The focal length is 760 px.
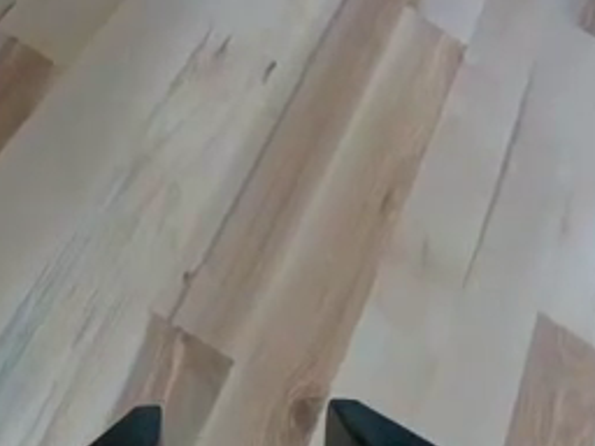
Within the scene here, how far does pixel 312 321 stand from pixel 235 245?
49 millimetres

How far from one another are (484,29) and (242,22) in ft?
0.56

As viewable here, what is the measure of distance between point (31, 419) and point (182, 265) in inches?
3.78

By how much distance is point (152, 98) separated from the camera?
0.37m

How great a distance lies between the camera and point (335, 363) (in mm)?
341

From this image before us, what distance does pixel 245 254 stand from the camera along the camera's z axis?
34.7cm

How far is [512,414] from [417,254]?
90mm

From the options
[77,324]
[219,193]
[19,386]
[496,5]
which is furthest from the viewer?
[496,5]

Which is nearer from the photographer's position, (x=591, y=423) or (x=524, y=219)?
(x=591, y=423)

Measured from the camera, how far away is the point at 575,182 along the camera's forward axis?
475 mm

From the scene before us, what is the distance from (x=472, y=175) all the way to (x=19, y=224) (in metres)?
0.25

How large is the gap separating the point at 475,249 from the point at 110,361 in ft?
0.69

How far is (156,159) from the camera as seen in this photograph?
351 mm

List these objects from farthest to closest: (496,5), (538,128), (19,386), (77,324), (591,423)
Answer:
1. (496,5)
2. (538,128)
3. (591,423)
4. (77,324)
5. (19,386)

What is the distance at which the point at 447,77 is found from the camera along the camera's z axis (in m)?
0.47

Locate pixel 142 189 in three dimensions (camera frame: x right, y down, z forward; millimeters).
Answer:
(-71, -15, 339)

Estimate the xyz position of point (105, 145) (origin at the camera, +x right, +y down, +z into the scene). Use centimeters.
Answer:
(-8.8, -3.6, 34.1)

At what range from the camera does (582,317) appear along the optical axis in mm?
425

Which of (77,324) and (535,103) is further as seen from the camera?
(535,103)

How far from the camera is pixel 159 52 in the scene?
0.38 meters

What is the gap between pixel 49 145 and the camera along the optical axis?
1.075ft

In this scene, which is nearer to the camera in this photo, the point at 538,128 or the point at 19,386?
the point at 19,386

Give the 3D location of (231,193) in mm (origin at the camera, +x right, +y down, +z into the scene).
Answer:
(-32, -13, 360)
